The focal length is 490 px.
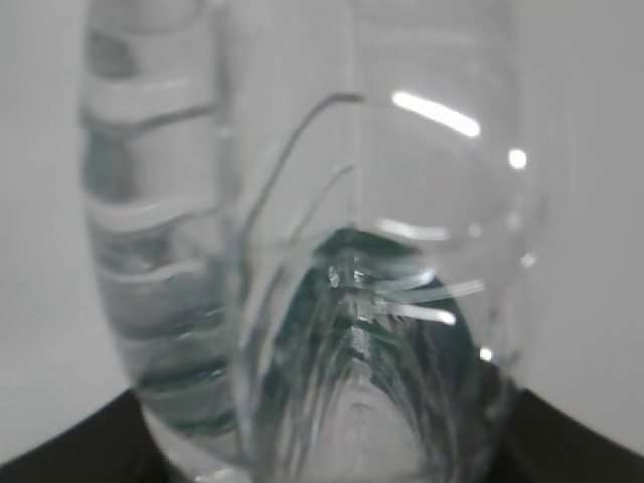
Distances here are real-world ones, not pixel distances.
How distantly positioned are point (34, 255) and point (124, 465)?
0.492 ft

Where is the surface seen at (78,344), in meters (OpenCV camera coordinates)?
(-0.101, 0.050, 0.205)

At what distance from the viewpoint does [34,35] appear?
0.600 ft

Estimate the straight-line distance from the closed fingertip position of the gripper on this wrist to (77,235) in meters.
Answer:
0.14

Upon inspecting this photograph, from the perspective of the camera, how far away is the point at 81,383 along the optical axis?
20.8 centimetres

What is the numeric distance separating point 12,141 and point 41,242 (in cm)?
3.9

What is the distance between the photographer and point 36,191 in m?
0.19

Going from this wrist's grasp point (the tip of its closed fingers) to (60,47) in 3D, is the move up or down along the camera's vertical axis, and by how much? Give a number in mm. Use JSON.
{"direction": "up", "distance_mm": 95}

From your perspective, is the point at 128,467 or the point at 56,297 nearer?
the point at 128,467

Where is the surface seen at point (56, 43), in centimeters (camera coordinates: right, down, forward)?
(-10.4, -7.0, 19.4)

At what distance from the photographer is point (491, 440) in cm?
7.1

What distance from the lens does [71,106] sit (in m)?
0.20

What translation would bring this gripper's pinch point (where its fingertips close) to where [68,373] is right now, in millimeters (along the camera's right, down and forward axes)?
(-102, 35, 80)

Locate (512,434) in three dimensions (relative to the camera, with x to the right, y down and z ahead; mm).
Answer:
(26, 29, 69)

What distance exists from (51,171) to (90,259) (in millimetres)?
40

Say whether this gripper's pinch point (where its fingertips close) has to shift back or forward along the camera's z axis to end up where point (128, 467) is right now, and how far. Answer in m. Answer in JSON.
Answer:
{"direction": "back", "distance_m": 0.059}

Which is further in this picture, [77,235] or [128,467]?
[77,235]

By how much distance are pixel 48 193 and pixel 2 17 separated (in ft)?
0.21

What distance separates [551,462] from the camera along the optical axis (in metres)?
0.06

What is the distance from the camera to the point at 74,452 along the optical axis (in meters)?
0.07

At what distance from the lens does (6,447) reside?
0.565 ft

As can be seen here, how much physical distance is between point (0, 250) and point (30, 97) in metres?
0.06

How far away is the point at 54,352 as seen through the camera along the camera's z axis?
0.20 metres

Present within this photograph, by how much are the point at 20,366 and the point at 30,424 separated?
2.3cm
